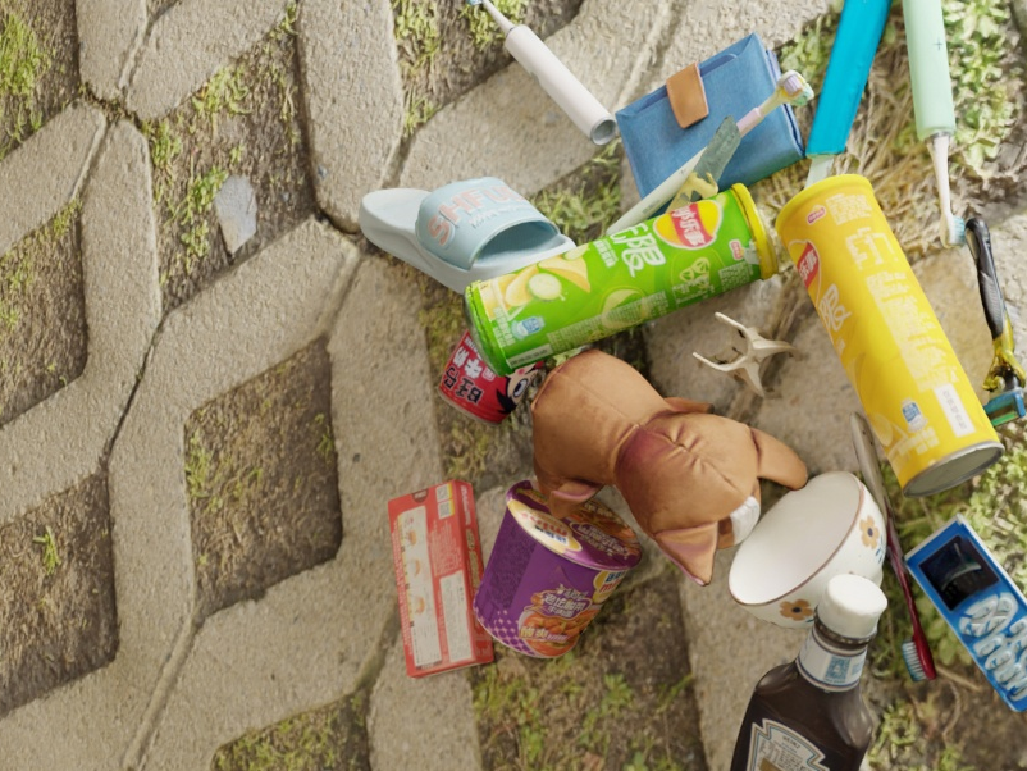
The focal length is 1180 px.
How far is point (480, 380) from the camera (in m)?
0.912
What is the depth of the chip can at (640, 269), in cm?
84.0
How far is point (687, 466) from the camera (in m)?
0.763
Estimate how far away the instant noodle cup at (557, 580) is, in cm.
87.5
